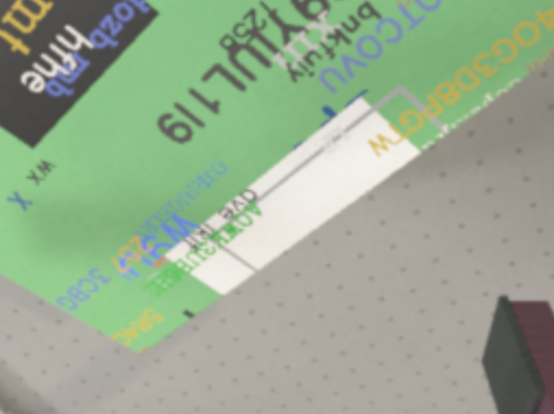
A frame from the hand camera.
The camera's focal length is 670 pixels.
* **point (79, 140)/point (369, 232) farther from lens:** Point (369, 232)
* **distance camera to point (470, 110):** 3.8 inches
* **point (544, 118) range from camera:** 5.5 inches
* **distance from camera to point (304, 229):** 4.4 inches
* **point (367, 212) distance from viewpoint:** 6.2 inches
* **point (304, 229)–point (367, 212) distance:** 1.9 inches
* **dist point (369, 232) to point (470, 110):** 2.7 inches
